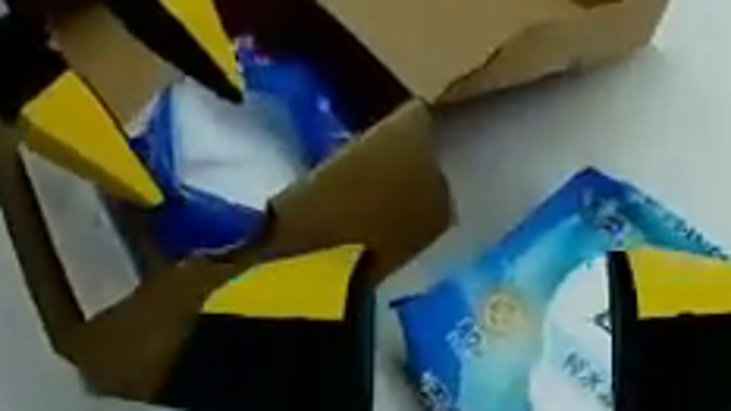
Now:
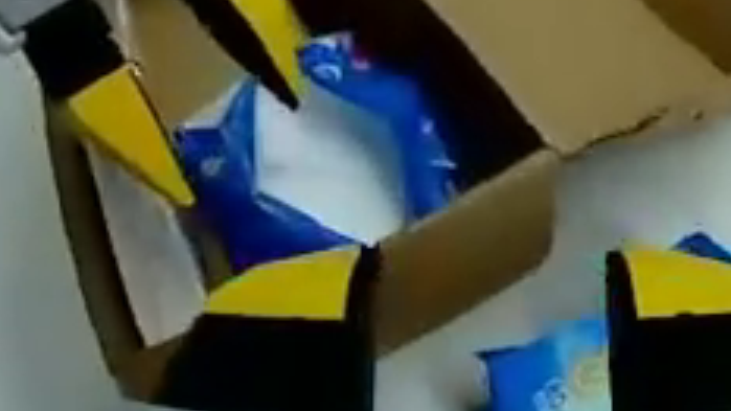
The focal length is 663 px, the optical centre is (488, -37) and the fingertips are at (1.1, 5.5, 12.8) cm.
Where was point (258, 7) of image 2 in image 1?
[186, 5]
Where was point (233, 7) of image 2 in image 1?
[162, 7]
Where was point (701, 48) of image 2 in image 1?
out of view
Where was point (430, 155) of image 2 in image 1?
[328, 129]
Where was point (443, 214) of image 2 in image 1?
[323, 171]
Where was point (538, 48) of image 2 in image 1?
[410, 18]
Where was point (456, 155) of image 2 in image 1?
[350, 126]
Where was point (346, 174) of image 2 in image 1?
[259, 158]
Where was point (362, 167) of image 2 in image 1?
[270, 150]
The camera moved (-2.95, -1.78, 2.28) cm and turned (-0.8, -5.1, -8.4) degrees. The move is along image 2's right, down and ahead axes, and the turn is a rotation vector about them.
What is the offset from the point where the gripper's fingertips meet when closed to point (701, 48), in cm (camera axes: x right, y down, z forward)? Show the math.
Match in image 1: out of view, so can't triangulate
Estimated depth ≈ 32.8 cm
Right of the camera ≈ 11.0 cm
Down from the camera ≈ 4.4 cm
From the fingertips = (right, down, depth) - fingertips = (11.0, 4.4, 32.8) - (1.1, 5.5, 12.8) = (9.9, -1.1, 20.0) cm
Between the fingers? no
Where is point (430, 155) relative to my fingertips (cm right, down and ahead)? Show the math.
Match in image 1: (328, 129)
Lens distortion: too large to triangulate
Estimated depth ≈ 24.4 cm
Right of the camera ≈ -2.2 cm
Down from the camera ≈ 7.3 cm
From the fingertips = (right, down, depth) - fingertips = (-2.2, 7.3, 24.4) - (1.1, 5.5, 12.8) = (-3.3, 1.8, 11.6) cm
Between the fingers? no
